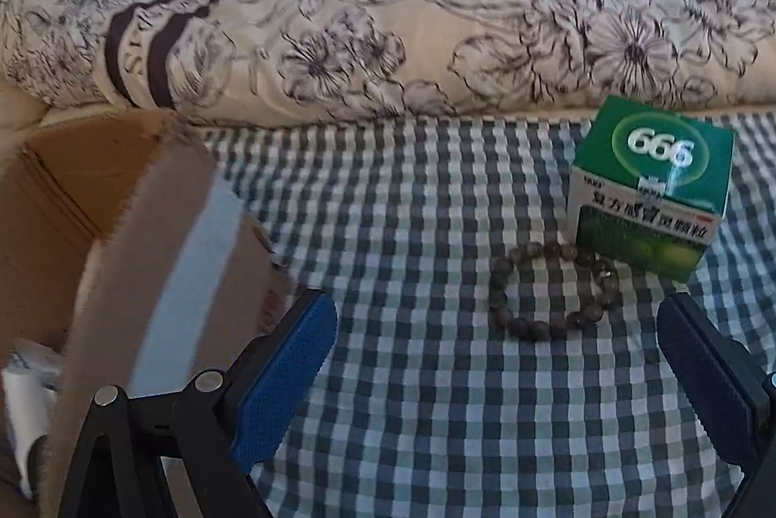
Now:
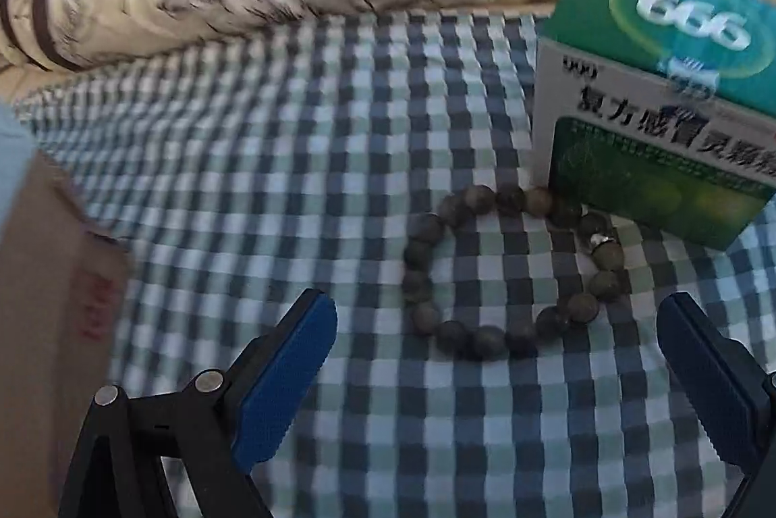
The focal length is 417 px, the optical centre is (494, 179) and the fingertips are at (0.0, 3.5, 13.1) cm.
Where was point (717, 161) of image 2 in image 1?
[668, 230]
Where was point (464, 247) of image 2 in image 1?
[525, 278]
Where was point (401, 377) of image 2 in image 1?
[489, 350]
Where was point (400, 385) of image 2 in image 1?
[488, 354]
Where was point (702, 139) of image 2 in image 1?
[658, 219]
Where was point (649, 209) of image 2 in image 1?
[636, 257]
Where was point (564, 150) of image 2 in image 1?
[585, 222]
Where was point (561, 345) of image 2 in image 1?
[580, 334]
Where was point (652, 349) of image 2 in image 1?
[634, 339]
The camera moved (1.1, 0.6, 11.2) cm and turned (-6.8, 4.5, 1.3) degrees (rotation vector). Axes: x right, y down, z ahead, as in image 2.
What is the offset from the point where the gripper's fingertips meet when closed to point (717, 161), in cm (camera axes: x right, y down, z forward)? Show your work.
Match in image 1: (668, 230)
Lens distortion: noticeable, but triangulation still works here
Corrected for the turn = (668, 230) rotated by (6.8, -4.5, -1.3) degrees = (630, 176)
Disparity in x = 630 − 717 = -87 px
Pixels from centre = 630 − 494 = 136 px
Depth = (focal length × move right − pixels from centre × move ahead) ÷ disparity = (417 × 1.1 − 136 × 11.2) ÷ (-87) = (458.7 − 1523.2) ÷ (-87) = -1064.5 ÷ (-87) = 12.2 cm
Right of the camera ≈ 7.3 cm
Down from the camera ≈ -0.6 cm
From the fingertips = (right, down, depth) − fingertips = (7.3, -0.6, 12.2) − (0.0, 3.5, 13.1) = (7.3, -4.1, -0.9) cm
Is that point where the fingertips would close? no
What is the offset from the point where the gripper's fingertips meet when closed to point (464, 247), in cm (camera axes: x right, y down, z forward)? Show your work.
Match in image 1: (525, 278)
Lens distortion: small
Corrected for the turn = (525, 278) rotated by (6.8, -4.5, -1.3) degrees = (493, 226)
Disparity in x = 493 − 464 = 29 px
Pixels from centre = 493 − 494 = -1 px
Depth = (focal length × move right − pixels from centre × move ahead) ÷ disparity = (417 × 1.1 − (-1) × 11.2) ÷ 29 = (458.7 − (-11.2)) ÷ 29 = 469.9 ÷ 29 = 16.2 cm
Right of the camera = (x − centre x) × depth ÷ focal length = (464 − 494) × 16.2 ÷ 417 = -1.2 cm
Down from the camera = (y − centre y) × depth ÷ focal length = (247 − 179) × 16.2 ÷ 417 = 2.6 cm
From the fingertips = (right, down, depth) − fingertips = (-1.2, 2.6, 16.2) − (0.0, 3.5, 13.1) = (-1.2, -0.9, 3.1) cm
Is that point where the fingertips would close? no
